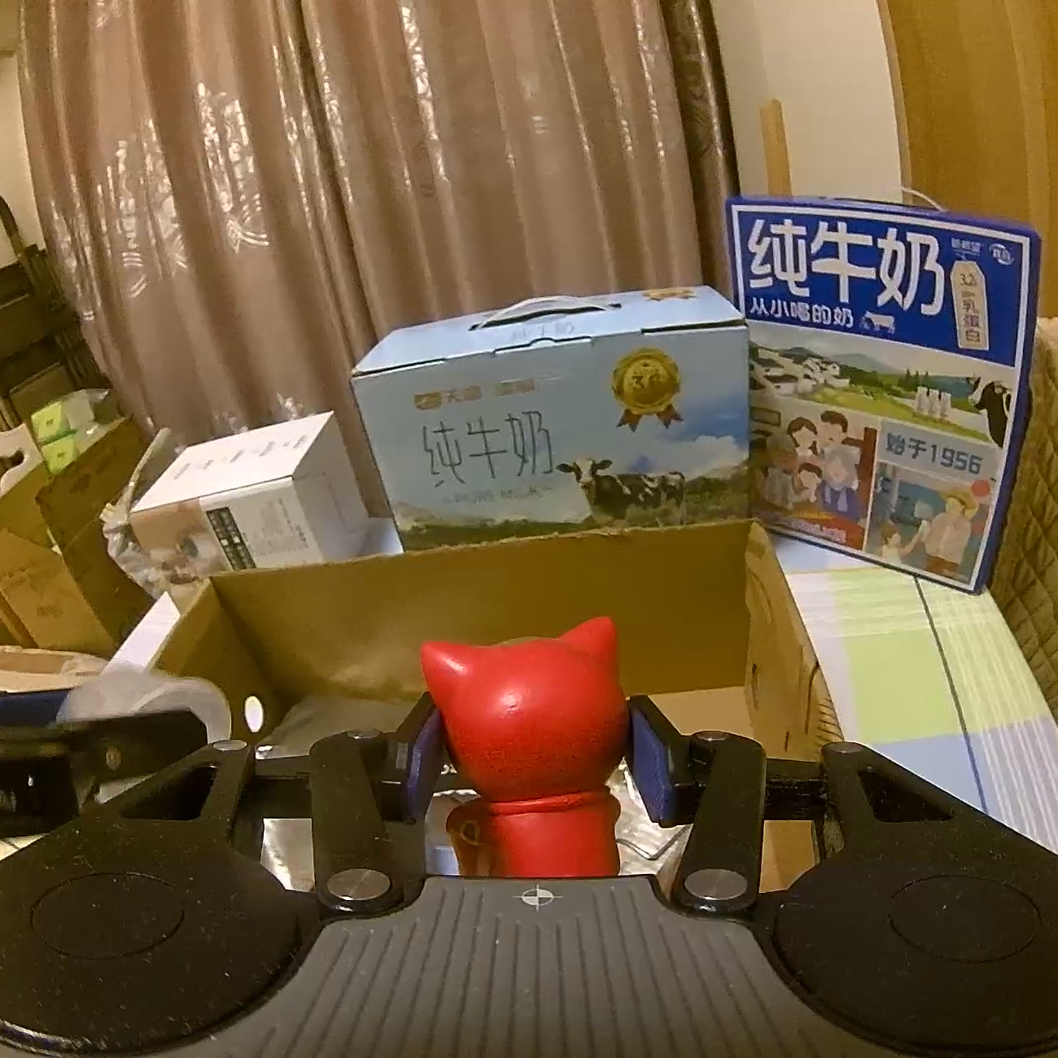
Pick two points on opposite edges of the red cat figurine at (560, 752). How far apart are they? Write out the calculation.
Actual size ~ 3.5 cm
Opposite edges: (459, 768), (625, 743)
Size in pixels = sqrt((625 - 459)**2 + (768 - 743)**2) = 168 px
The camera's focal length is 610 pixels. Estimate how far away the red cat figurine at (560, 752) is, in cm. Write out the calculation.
Distance = focal length * actual size / size in pixels = 610 * 3.5 / 168 = 12.7 cm
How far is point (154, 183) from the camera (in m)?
1.100
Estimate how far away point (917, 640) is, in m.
0.371
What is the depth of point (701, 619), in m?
0.341
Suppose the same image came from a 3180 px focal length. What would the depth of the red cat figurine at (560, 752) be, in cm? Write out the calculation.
Distance = focal length * actual size / size in pixels = 3180 * 3.5 / 168 = 66.2 cm
